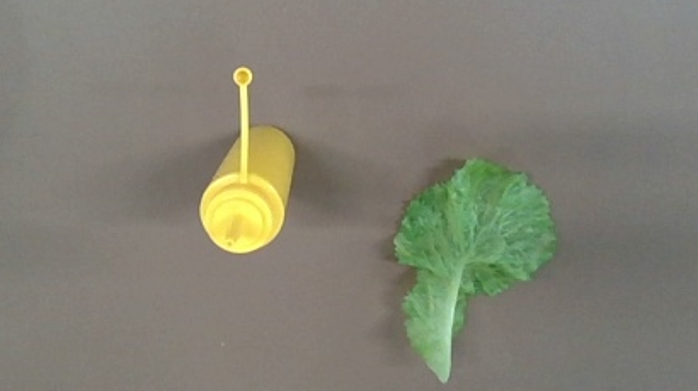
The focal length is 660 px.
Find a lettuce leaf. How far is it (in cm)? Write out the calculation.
Position in the image: (475, 232)
Opposite edges: (405, 317), (524, 177)
Size in the image = √((524 - 405)² + (317 - 177)²) = 184 px
True size ≈ 14.2 cm
Depth = focal length × true size / size in the image = 660 × 14.2 / 184 = 50.9 cm
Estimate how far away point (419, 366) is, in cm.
55.6
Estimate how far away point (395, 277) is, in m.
0.53
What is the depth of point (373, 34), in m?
0.48
